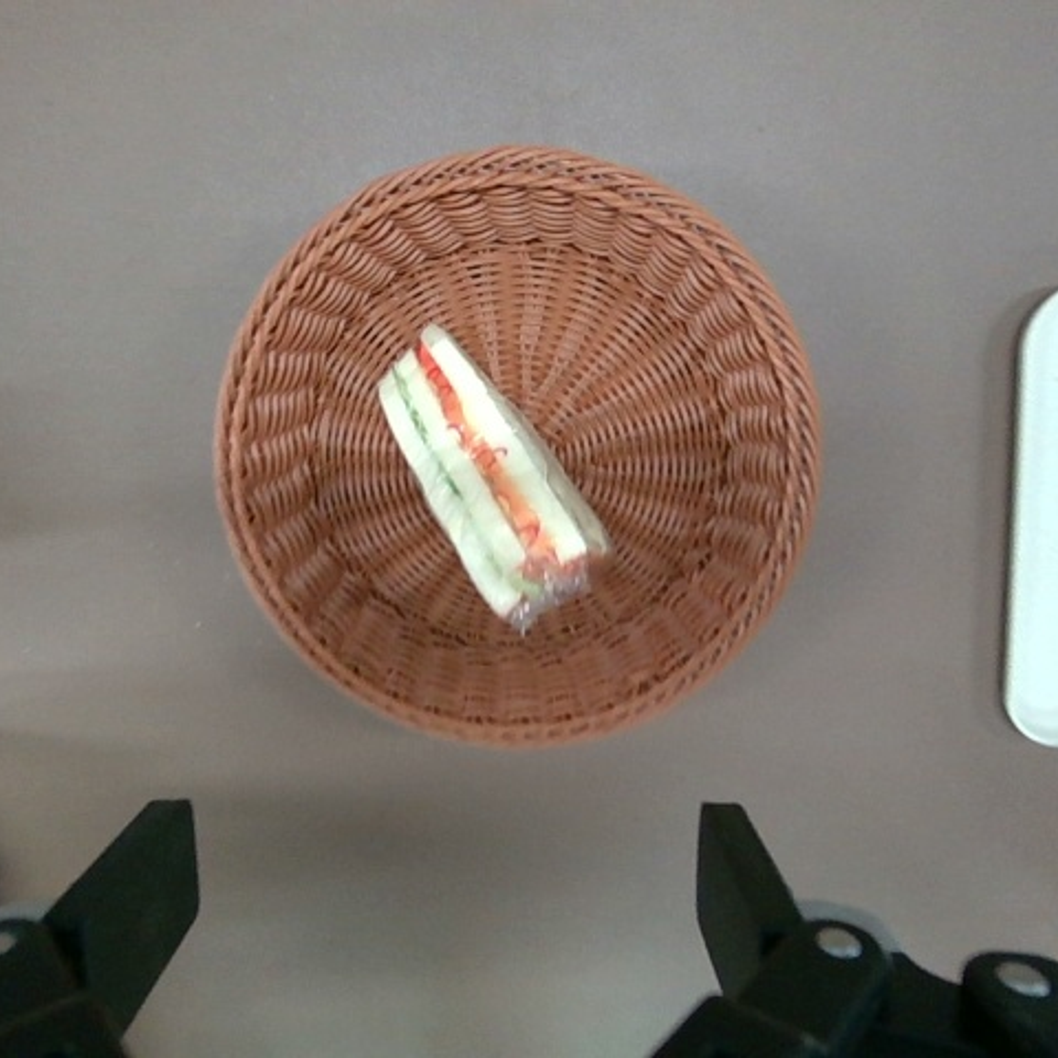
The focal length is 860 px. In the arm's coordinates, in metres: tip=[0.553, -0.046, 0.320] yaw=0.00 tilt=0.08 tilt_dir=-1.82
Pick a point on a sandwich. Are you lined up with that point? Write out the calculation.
Sandwich: at (488, 472)
Spot straight below the gripper: (494, 552)
Offset right in the picture ≈ -0.003 m
Offset up in the picture ≈ 0.029 m
Picture right, in the arm's axes = (cos(yaw), sin(yaw)) = (cos(0.00), sin(0.00)) = (1.000, 0.000)
Picture up, in the arm's axes = (-sin(yaw), cos(yaw)) = (0.000, 1.000)
Move = offset right × picture right + offset up × picture up = -0.003 × (1.000, 0.000) + 0.029 × (0.000, 1.000) = (-0.003, 0.029) m
Target = tip + move = (0.553, -0.046) + (-0.003, 0.029) = (0.550, -0.017) m
Length of the move = √((-0.003)² + 0.029²) = 0.029 m
Lined up (within 0.02 m)? 0.029 ≥ 0.02, so no
